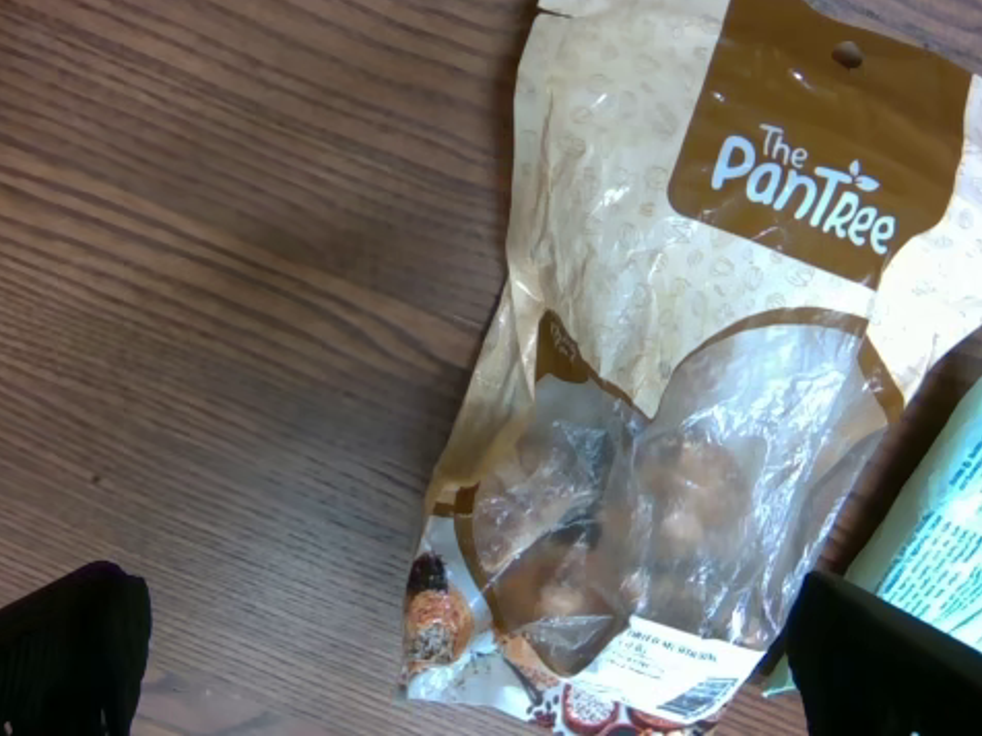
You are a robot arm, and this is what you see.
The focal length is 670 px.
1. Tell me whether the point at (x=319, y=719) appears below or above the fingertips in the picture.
below
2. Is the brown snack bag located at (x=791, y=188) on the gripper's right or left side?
right
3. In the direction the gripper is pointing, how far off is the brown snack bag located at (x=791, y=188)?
9.0 cm
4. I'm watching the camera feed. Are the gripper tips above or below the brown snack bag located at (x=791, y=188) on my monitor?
below
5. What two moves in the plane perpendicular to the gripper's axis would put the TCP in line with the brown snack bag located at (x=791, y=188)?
right by 8.0 cm; up by 4.1 cm
